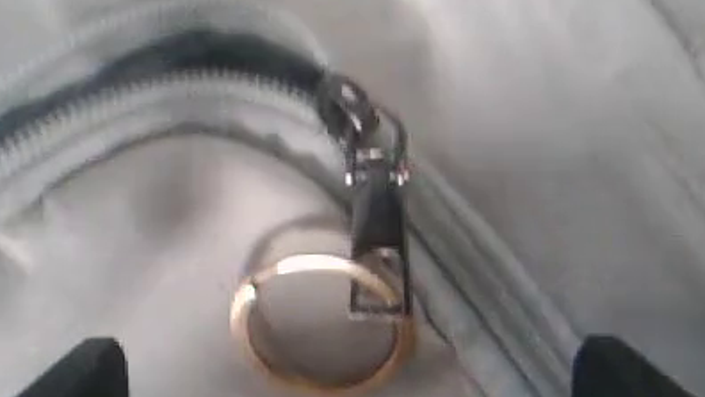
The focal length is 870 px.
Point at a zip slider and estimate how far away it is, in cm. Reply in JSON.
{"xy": [371, 134], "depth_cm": 15.0}
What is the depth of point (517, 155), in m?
0.15
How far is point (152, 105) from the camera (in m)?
0.15
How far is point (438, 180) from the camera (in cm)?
15.5
